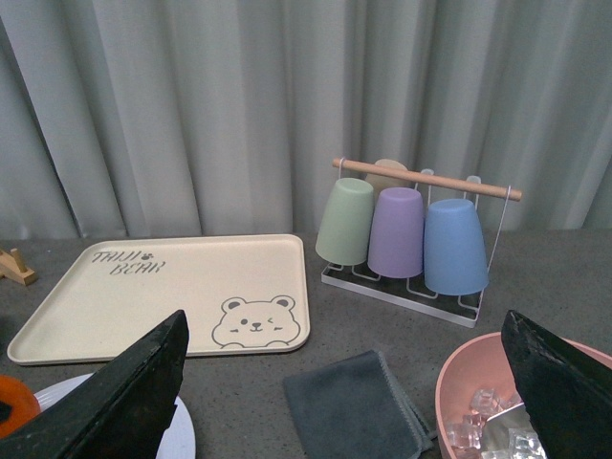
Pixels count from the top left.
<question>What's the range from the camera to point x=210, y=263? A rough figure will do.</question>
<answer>26 in</answer>
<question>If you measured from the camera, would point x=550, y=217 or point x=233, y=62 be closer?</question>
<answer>point x=233, y=62</answer>
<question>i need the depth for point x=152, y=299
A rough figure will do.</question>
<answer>22 in</answer>
